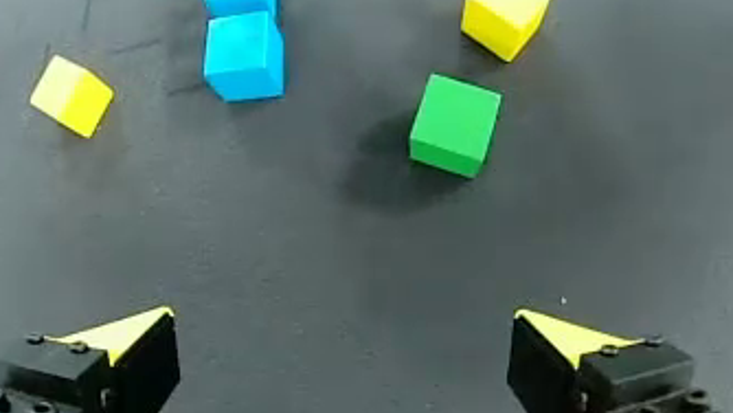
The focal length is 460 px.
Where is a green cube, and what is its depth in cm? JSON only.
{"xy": [455, 121], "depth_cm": 17.6}
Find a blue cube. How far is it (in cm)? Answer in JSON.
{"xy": [244, 56], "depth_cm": 19.8}
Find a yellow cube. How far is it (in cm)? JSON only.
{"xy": [508, 5], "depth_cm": 18.8}
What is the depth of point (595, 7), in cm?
21.5
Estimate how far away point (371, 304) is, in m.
0.185
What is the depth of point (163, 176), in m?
0.217
